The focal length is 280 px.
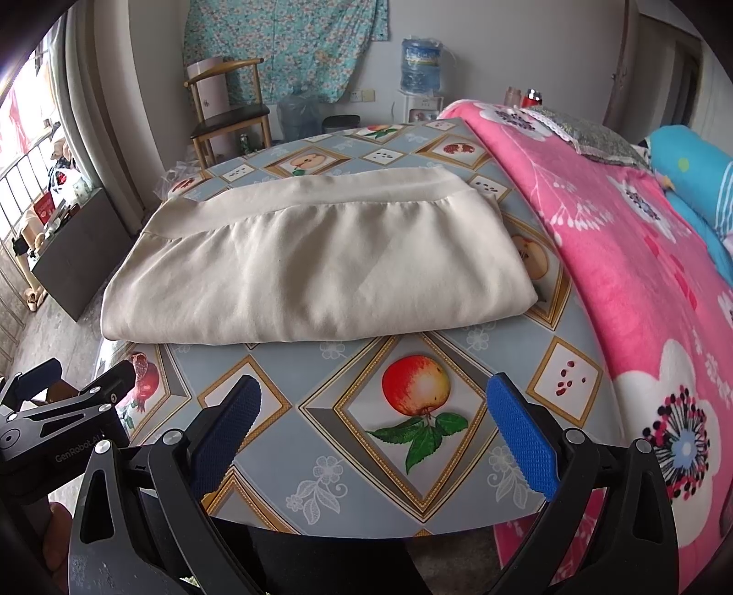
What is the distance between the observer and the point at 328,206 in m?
0.30

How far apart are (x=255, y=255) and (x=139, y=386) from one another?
0.20m

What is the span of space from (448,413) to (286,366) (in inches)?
5.59

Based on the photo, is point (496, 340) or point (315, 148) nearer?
point (496, 340)

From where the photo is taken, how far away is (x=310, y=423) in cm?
20.3

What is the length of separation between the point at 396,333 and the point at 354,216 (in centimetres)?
13.5

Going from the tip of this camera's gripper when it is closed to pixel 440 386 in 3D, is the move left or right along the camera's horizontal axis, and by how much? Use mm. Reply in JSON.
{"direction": "right", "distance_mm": 53}

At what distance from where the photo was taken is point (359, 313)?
0.753ft

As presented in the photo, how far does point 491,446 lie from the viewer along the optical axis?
0.18 meters

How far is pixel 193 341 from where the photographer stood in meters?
0.23

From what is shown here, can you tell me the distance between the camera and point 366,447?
0.19 metres

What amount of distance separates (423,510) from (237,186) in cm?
54.2

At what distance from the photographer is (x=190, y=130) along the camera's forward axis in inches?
51.20

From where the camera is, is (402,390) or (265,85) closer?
(402,390)

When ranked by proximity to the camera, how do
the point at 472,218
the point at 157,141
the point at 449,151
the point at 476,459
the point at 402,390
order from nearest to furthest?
the point at 476,459, the point at 402,390, the point at 472,218, the point at 449,151, the point at 157,141

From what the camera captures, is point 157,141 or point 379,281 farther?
point 157,141

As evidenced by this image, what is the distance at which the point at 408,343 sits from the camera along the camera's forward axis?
24.7 cm

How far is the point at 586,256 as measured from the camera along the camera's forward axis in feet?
0.97

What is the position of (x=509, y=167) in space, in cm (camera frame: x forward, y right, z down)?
(45.3, 25.9, -25.4)

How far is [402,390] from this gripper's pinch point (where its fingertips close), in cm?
10.0

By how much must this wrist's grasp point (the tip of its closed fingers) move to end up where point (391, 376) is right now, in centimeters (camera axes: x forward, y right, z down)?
(9.8, 1.4, 2.7)

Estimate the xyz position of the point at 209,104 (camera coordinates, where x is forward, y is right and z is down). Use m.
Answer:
(1.179, -1.002, -1.189)

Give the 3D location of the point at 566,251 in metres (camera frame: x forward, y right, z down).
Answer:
(0.322, 0.266, -0.068)

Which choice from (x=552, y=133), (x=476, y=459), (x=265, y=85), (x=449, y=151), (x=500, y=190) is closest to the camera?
(x=476, y=459)

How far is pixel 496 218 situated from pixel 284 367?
0.27 meters

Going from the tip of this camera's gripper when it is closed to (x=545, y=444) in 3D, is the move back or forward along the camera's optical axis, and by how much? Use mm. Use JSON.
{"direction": "back", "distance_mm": 70}

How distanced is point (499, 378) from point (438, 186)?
0.31 meters
